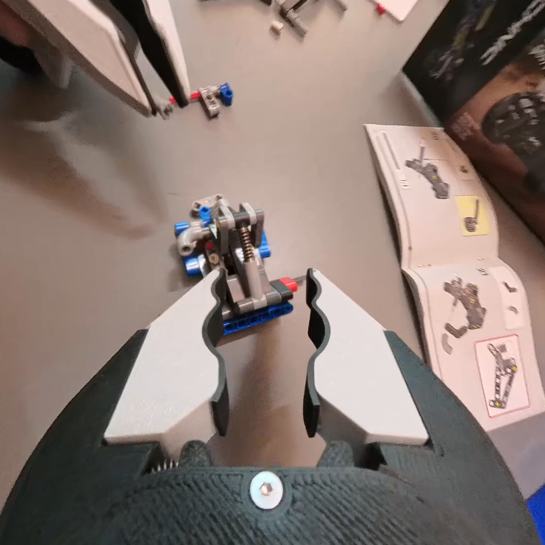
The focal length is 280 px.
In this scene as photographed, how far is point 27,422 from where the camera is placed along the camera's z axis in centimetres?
14.1

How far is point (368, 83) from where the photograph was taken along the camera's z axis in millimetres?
280

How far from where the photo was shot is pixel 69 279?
16.8 cm

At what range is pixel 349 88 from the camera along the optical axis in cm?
27.2

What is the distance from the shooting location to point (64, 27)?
10.7cm

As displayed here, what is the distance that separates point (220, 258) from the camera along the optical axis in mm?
164

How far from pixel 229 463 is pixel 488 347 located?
217mm

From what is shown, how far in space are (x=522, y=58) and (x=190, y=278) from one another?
0.29 meters

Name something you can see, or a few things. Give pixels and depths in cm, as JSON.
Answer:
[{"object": "box", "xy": [527, 107], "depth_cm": 23.3}, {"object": "table", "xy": [42, 251], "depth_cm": 16.8}, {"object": "small grey pin", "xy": [165, 108], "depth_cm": 15.3}, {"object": "booklet", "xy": [455, 269], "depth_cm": 23.8}, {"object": "model", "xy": [232, 262], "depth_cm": 15.9}]

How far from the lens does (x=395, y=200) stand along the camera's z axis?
23.6cm

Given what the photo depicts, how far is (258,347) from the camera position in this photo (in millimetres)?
185

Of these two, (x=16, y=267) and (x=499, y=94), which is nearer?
(x=16, y=267)

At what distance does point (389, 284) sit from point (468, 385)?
0.10 meters

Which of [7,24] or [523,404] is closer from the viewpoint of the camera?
[7,24]

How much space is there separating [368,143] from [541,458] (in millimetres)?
294

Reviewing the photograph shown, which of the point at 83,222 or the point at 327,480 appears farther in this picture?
the point at 83,222

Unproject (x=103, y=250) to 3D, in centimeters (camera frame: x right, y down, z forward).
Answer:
(-10.9, -1.2, 17.8)

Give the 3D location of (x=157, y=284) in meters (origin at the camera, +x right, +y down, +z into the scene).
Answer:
(-0.076, 0.009, 0.180)
